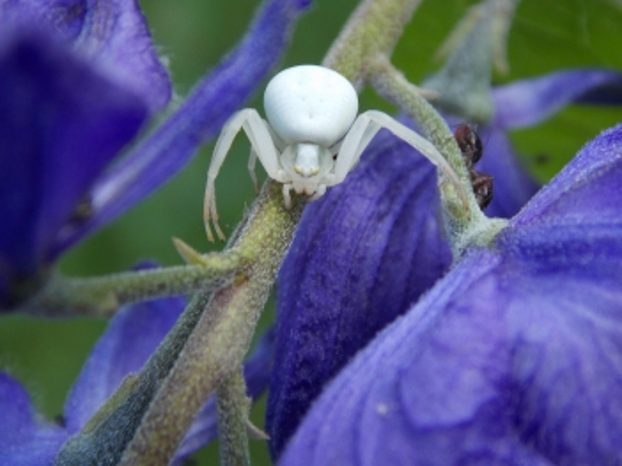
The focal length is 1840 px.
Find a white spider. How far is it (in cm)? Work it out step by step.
Location: (307, 135)
Opposite edges: (209, 163), (412, 130)
Span in pixels = sqrt((412 - 209)^2 + (163 - 130)^2) = 206 px
Physical span: about 1.5 cm
Depth = focal length * physical span / span in pixels = 1840 * 1.5 / 206 = 13.4 cm
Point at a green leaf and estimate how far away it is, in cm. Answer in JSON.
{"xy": [546, 52], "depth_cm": 18.3}
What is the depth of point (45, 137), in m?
0.10
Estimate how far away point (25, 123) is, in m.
0.09
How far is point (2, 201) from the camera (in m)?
0.10
